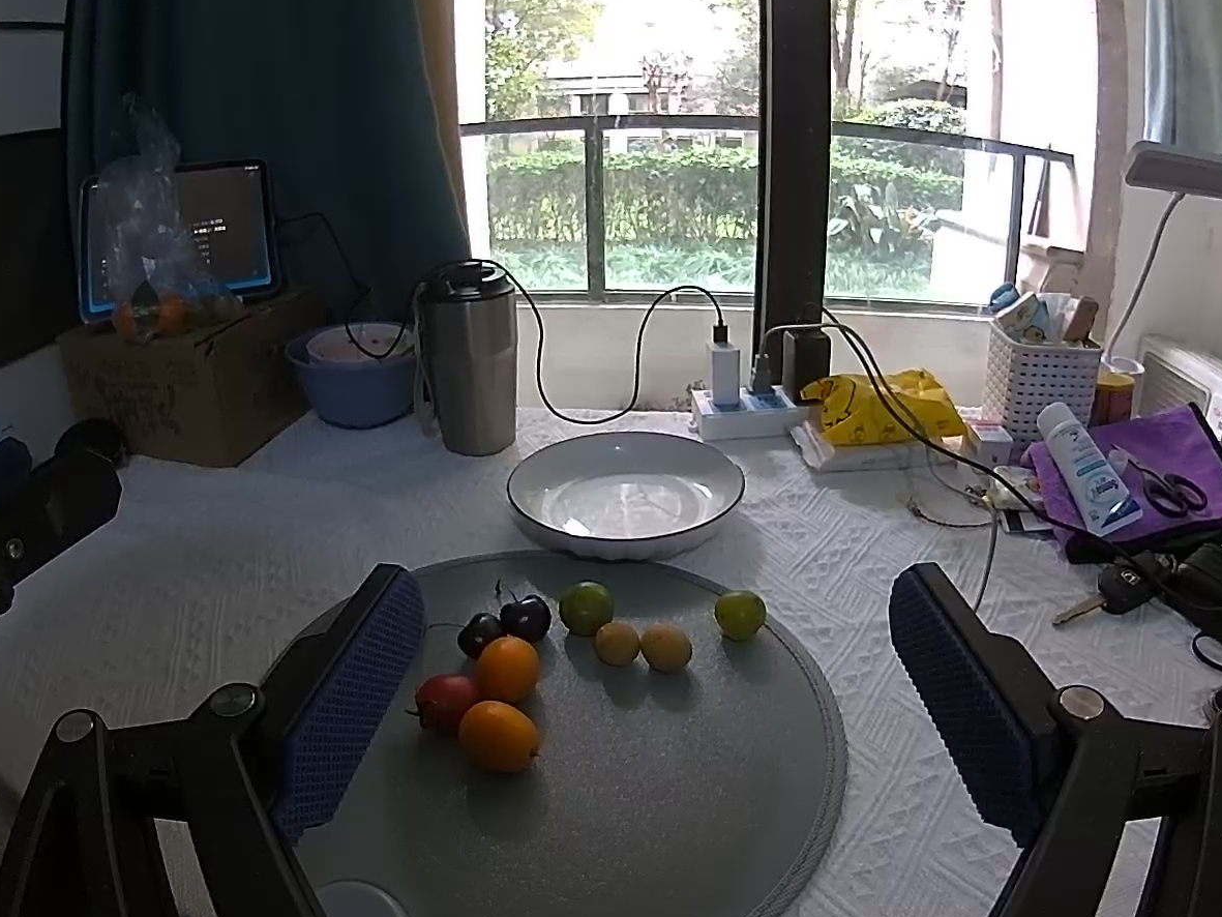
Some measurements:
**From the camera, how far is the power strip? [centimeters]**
The camera sees the power strip at a depth of 62.3 cm.

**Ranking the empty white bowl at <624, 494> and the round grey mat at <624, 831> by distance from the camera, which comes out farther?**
Of the empty white bowl at <624, 494> and the round grey mat, the one with the larger depth is the empty white bowl.

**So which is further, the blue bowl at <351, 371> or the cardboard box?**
Checking the blue bowl at <351, 371> against the cardboard box, the farther from the camera turns out to be the blue bowl.

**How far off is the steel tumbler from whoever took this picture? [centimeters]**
The distance between the camera and the steel tumbler comes out to 54.8 cm.

